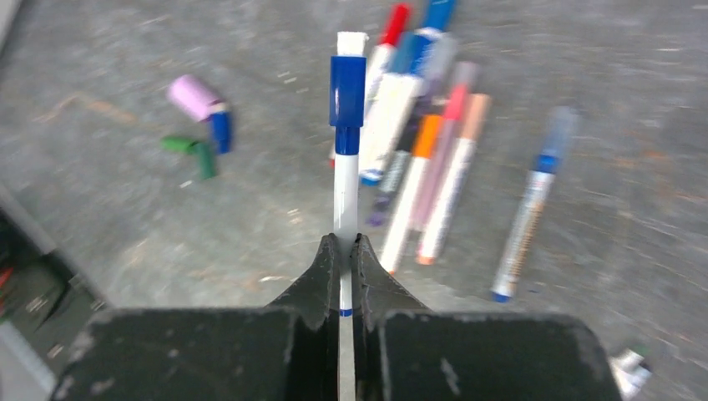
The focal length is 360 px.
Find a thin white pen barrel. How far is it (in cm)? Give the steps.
Pixel: (539, 179)
Endpoints: (501, 294), (543, 172)
Apparent span = sqrt((543 - 501)**2 + (294 - 172)**2) = 129 px
True span ~ 8.8 cm
Distance from the camera = focal length * true span / apparent span = 360 * 8.8 / 129 = 24.6 cm
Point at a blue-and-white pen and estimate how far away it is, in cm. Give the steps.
Pixel: (563, 114)
Endpoints: (498, 302), (568, 107)
Apparent span = sqrt((568 - 498)**2 + (302 - 107)**2) = 207 px
True span ~ 13.9 cm
Distance from the camera = focal length * true span / apparent span = 360 * 13.9 / 207 = 24.2 cm
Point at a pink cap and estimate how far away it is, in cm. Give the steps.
Pixel: (193, 98)
Endpoints: (182, 110), (203, 84)
Apparent span = sqrt((203 - 182)**2 + (110 - 84)**2) = 33 px
True span ~ 2.8 cm
Distance from the camera = focal length * true span / apparent span = 360 * 2.8 / 33 = 30.5 cm
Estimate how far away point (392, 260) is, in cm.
26.7
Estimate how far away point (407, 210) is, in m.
0.259
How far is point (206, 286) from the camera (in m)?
0.324
